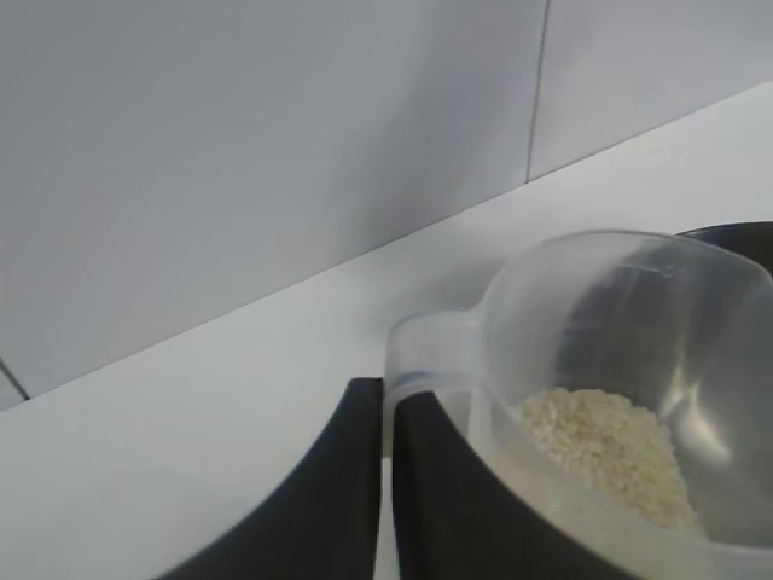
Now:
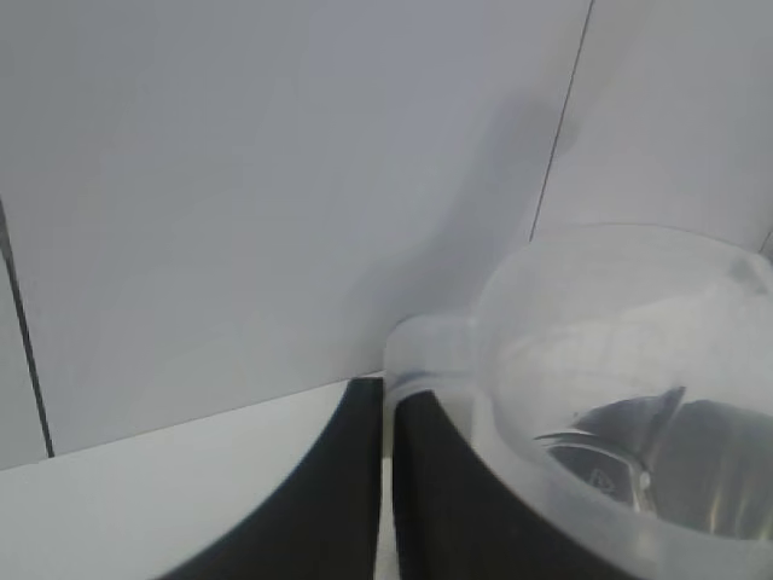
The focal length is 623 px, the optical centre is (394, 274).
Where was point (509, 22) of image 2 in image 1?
out of view
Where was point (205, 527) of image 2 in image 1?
[191, 451]
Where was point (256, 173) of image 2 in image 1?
[142, 30]
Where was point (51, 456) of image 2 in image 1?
[25, 398]
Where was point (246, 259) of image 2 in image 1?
[169, 143]
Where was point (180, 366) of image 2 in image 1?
[134, 281]
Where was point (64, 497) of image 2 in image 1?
[41, 441]
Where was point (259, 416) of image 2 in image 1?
[244, 316]
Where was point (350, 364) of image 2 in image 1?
[338, 240]
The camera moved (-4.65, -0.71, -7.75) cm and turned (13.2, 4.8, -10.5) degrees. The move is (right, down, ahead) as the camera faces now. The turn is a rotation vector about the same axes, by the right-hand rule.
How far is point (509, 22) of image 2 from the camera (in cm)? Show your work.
In image 1: out of view, so can't triangulate
Depth by eye ≈ 46.5 cm
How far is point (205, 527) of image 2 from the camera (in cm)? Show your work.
In image 1: (191, 451)
Lens distortion: small
Without the rotation = (191, 451) rotated by (-13.2, -4.8, 10.5) degrees = (62, 577)
Parallax in x = 62 − 205 = -143 px
Pixels from centre = 62 − 394 = -332 px
Depth = (focal length × move right − pixels from centre × move ahead) ÷ parallax = (623 × (-4.65) − (-332) × (-7.75)) ÷ (-143) = (-2896.95 − 2573) ÷ (-143) = -5469.95 ÷ (-143) = 38.3 cm
